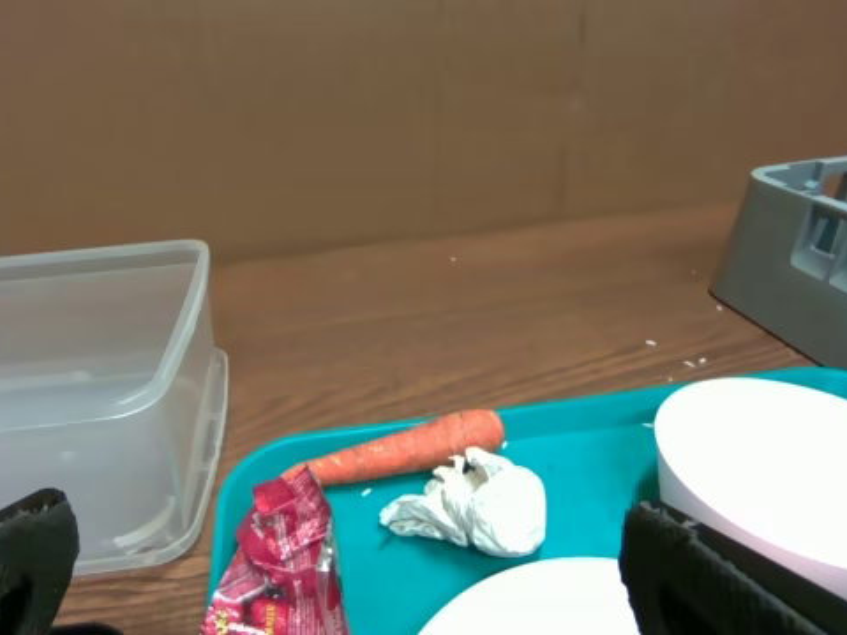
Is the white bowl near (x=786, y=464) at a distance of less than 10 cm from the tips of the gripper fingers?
No.

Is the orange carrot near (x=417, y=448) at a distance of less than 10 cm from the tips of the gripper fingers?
No.

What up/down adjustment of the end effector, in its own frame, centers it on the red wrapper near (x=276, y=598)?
14.3 cm down.

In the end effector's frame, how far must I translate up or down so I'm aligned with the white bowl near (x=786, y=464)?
10.1 cm down.

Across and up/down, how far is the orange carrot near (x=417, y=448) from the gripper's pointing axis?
3.7 cm to the right and 13.2 cm down.

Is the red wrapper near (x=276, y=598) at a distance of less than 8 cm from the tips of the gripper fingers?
No.

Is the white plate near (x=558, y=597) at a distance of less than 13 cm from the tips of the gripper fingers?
No.

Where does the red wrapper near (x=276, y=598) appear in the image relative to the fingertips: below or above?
Below.

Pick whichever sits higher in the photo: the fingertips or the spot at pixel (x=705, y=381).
The spot at pixel (x=705, y=381).

